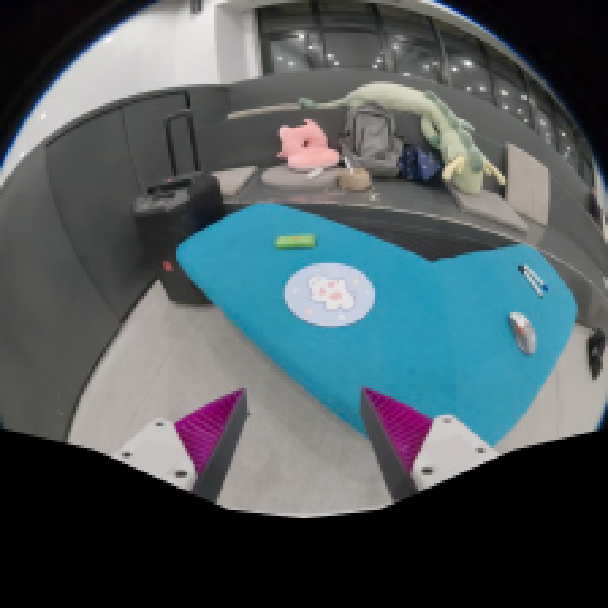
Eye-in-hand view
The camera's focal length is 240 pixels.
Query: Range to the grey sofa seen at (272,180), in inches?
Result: 41.3 in
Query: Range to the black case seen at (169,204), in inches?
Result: 26.8 in
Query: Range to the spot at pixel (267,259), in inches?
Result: 25.1 in
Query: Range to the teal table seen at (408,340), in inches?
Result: 16.8 in
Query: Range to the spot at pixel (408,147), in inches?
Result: 38.7 in
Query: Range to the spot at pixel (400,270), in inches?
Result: 22.6 in
